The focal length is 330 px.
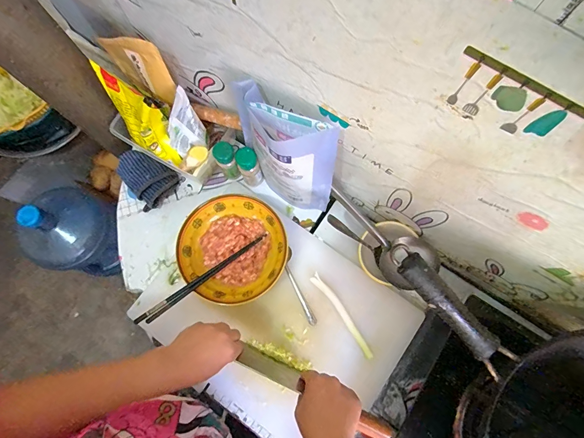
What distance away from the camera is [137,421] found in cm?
40.0

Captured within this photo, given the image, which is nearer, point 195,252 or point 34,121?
point 195,252

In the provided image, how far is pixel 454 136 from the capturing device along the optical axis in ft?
1.053

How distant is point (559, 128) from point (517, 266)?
0.290 metres

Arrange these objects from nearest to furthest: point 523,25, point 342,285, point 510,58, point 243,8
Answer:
point 523,25, point 510,58, point 243,8, point 342,285

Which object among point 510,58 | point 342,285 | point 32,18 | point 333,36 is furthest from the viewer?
point 342,285

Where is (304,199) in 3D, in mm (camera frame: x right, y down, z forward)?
(23, -35, 598)

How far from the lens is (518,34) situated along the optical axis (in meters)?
0.210

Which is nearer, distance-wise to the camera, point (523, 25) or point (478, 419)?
point (523, 25)

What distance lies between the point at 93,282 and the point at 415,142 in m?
1.299

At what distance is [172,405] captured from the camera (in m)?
0.463

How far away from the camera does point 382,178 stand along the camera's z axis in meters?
0.479

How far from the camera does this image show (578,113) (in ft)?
0.751

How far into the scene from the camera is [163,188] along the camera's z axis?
2.148ft

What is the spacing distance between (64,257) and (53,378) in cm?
75.2

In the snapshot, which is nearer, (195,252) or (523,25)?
(523,25)

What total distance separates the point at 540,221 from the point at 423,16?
0.253 m

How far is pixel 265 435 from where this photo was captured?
1.822 ft

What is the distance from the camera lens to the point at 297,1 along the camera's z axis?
11.62 inches

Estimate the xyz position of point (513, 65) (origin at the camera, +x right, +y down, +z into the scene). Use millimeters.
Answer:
(153, -106, 226)

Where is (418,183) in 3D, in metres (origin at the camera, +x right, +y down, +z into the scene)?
(0.169, -0.048, 0.437)

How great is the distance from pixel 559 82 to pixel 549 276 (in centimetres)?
32.9

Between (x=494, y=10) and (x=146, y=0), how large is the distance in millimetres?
439
